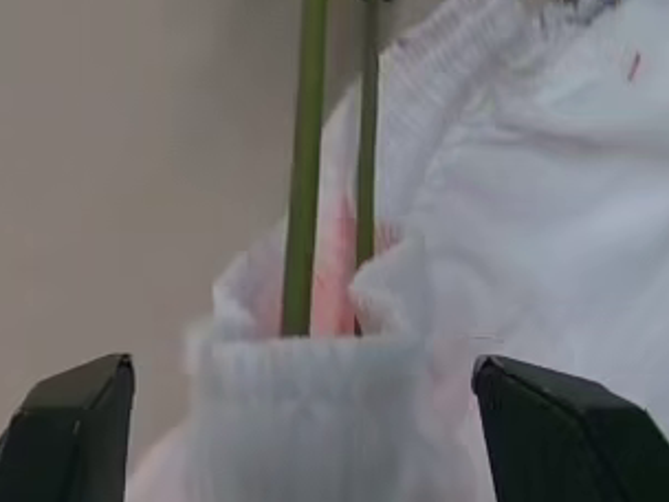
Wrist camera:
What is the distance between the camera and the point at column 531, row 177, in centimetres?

24.8 centimetres.

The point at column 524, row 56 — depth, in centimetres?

26.5 centimetres.

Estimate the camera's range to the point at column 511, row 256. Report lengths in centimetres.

23.8 centimetres.

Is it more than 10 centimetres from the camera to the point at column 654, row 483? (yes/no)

No.

